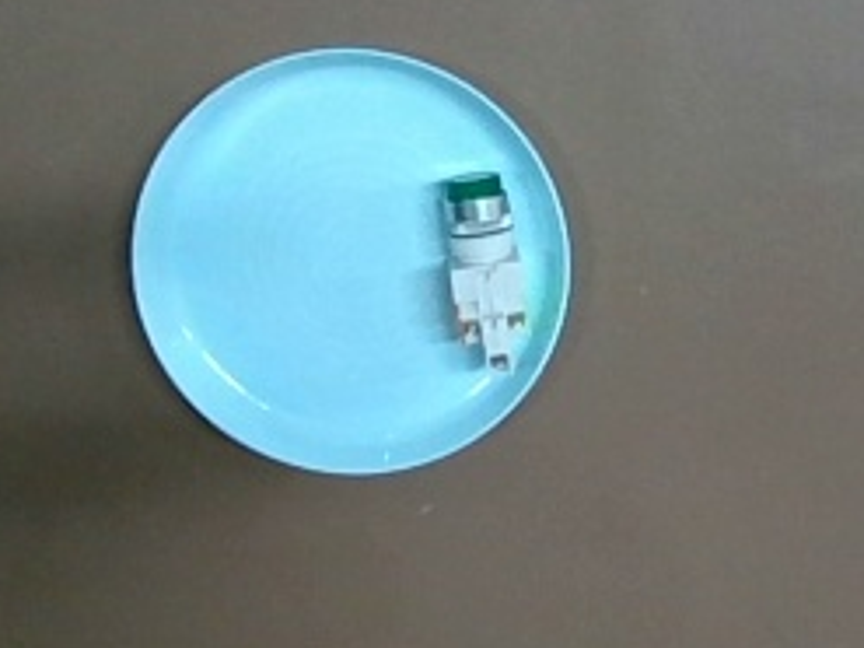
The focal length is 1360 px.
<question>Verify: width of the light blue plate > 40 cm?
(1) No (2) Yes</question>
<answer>1</answer>
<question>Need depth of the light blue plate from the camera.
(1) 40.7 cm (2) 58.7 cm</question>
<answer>2</answer>
